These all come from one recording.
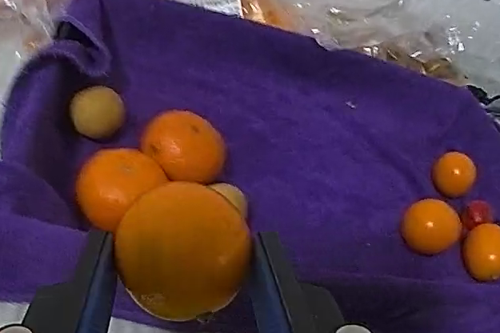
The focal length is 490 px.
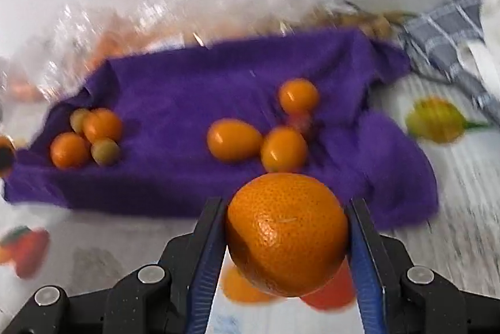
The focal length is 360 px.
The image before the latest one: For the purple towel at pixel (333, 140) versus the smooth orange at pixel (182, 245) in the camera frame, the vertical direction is up.
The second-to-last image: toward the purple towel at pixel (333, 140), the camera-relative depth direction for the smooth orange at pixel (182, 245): farther
